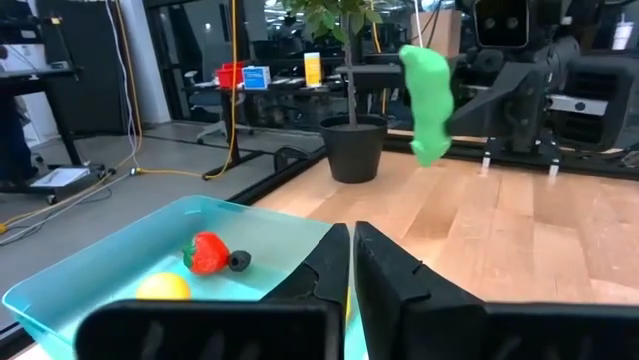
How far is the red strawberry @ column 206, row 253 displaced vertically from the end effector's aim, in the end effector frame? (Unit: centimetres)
12.6 cm down
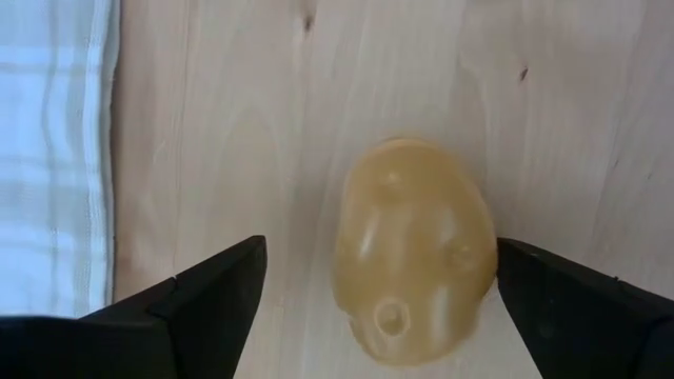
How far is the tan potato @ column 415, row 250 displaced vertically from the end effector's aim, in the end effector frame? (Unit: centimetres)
1.2 cm up
